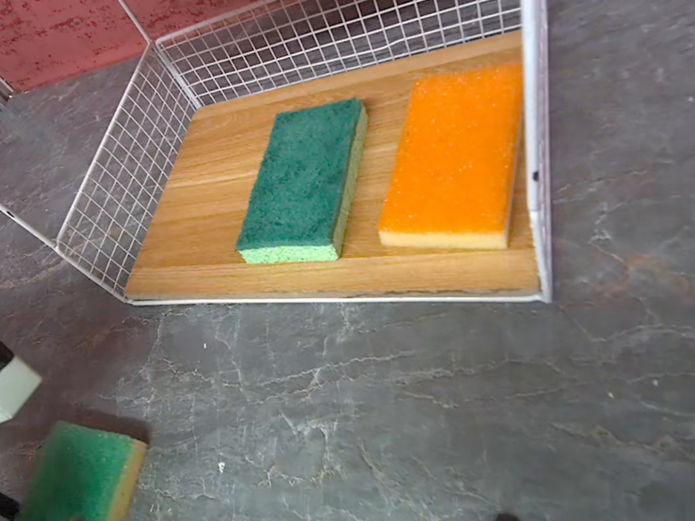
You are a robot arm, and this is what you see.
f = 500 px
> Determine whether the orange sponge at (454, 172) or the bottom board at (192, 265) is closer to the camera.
Going with the orange sponge.
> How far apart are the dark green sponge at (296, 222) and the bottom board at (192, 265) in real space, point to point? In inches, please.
It comes to 3.8 in.
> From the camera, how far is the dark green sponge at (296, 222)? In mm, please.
Its depth is about 317 mm.
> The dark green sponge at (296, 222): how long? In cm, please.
It comes to about 11.5 cm.
